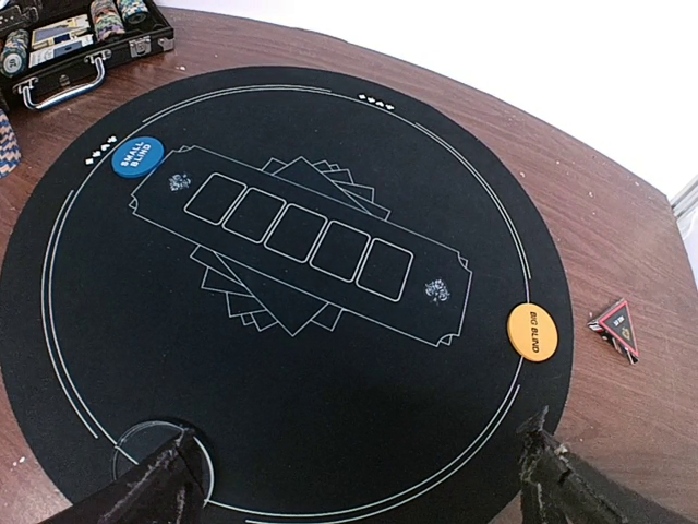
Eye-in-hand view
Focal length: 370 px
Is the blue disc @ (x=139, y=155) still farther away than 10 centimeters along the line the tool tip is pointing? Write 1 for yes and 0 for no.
1
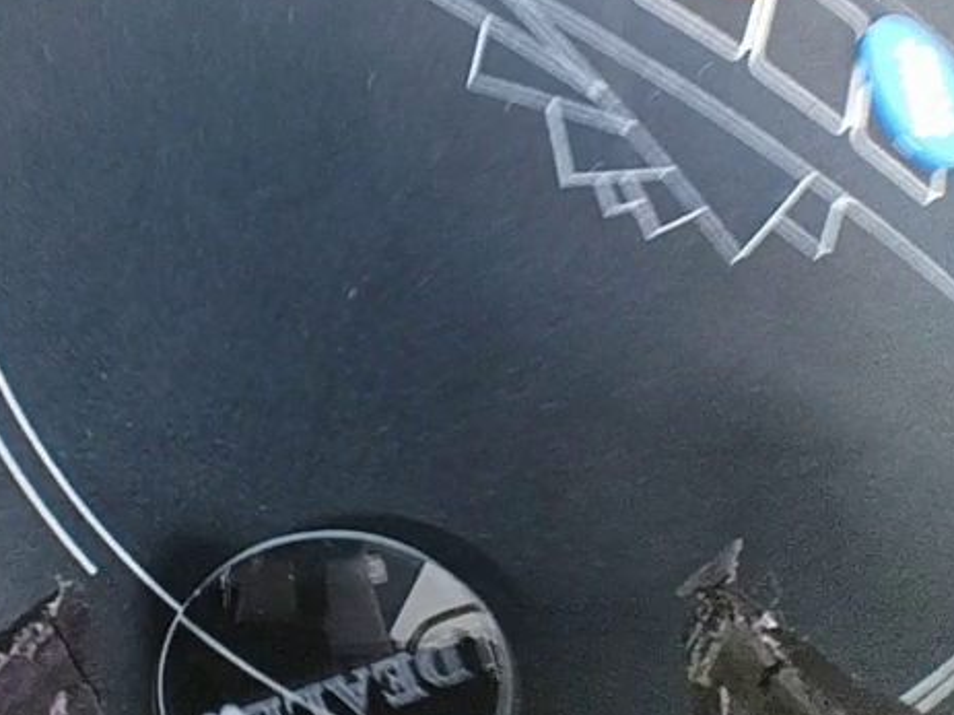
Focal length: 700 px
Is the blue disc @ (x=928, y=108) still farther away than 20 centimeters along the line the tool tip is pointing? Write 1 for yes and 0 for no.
0
